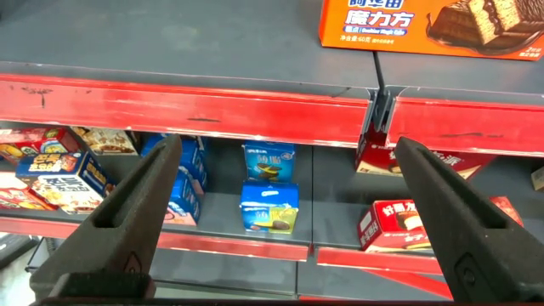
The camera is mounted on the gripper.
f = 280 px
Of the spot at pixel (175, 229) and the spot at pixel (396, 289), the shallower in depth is the spot at pixel (175, 229).
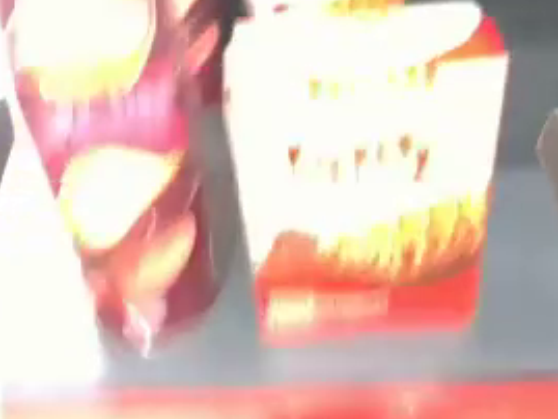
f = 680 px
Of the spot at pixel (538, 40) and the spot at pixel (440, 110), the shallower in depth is the spot at pixel (440, 110).
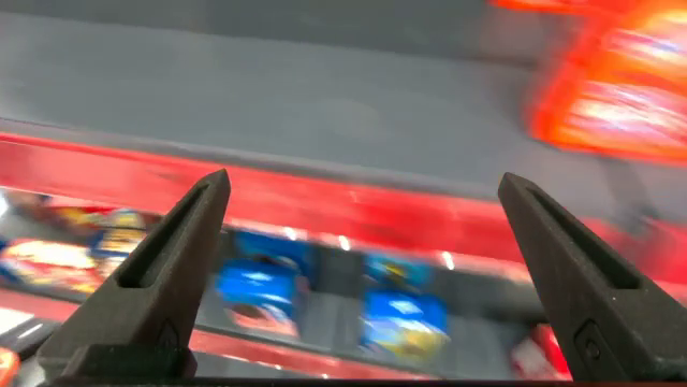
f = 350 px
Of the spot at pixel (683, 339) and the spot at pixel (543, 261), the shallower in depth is the spot at pixel (683, 339).
